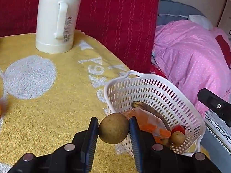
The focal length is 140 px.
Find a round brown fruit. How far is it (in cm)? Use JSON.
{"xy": [113, 128], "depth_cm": 11.3}
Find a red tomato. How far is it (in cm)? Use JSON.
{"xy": [178, 129], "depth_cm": 23.2}
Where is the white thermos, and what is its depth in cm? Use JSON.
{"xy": [58, 12], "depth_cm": 30.3}
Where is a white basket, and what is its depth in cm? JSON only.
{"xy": [160, 92], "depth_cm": 29.6}
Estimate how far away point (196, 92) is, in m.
0.93
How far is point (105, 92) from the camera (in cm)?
20.5
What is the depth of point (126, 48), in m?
1.02
